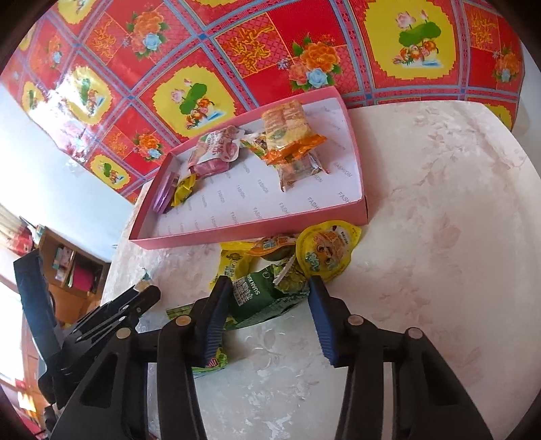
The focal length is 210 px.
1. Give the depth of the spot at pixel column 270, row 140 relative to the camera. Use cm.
15.9
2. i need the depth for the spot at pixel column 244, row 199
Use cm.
20.7
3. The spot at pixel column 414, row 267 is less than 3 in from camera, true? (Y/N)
N
